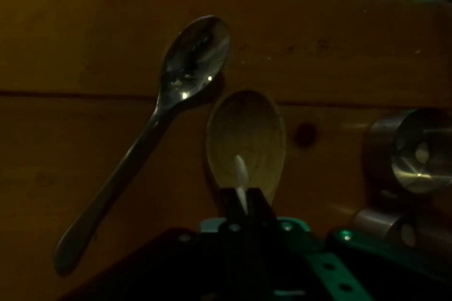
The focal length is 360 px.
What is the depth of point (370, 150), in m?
0.26
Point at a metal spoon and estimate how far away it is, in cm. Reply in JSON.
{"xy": [195, 58], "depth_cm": 21.3}
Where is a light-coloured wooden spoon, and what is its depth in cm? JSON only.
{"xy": [245, 134], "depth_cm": 22.9}
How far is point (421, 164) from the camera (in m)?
0.25
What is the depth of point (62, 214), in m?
0.21
